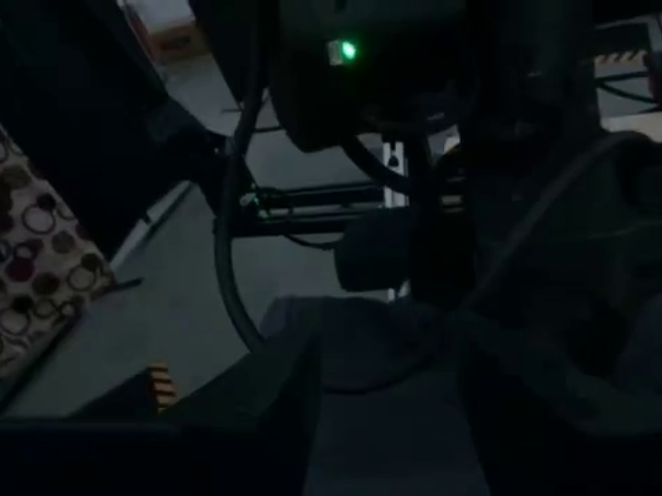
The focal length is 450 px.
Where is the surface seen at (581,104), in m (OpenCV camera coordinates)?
(0.091, -0.052, 0.157)

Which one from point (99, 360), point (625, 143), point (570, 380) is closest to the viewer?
point (570, 380)

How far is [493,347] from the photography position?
82 mm

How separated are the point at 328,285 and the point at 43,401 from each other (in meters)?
1.063

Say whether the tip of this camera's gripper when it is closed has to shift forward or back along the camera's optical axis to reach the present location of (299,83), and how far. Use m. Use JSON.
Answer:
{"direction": "forward", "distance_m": 0.038}

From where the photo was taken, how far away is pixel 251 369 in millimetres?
72

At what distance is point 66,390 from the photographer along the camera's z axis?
1537mm

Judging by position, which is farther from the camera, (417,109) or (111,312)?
(111,312)

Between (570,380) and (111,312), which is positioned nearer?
(570,380)

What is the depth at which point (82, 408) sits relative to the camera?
145.0 centimetres

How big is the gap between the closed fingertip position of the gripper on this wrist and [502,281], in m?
0.051

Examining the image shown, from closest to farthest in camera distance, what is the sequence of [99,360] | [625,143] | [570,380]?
[570,380], [625,143], [99,360]

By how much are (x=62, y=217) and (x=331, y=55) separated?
1.853 m

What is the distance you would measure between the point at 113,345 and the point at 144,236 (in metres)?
0.702

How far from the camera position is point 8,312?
1.590 m

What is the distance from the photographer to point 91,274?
180.0cm

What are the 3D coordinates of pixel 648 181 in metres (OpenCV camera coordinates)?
(0.102, -0.021, 0.138)

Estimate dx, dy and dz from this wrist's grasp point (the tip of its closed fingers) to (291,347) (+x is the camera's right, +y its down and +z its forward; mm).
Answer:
(-20, -1, -27)

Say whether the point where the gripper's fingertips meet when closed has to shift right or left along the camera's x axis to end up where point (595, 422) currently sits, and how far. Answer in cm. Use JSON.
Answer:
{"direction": "right", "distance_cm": 2.0}

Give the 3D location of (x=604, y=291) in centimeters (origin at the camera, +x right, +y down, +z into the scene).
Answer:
(8.4, 1.3, 13.3)

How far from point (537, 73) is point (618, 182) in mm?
48

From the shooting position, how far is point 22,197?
1.585 metres

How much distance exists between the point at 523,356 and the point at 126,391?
1.591 m

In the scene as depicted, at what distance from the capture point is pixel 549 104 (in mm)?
156

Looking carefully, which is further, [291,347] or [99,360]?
[99,360]

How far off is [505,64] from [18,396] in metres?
1.946

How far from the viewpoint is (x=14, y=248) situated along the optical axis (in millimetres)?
1586
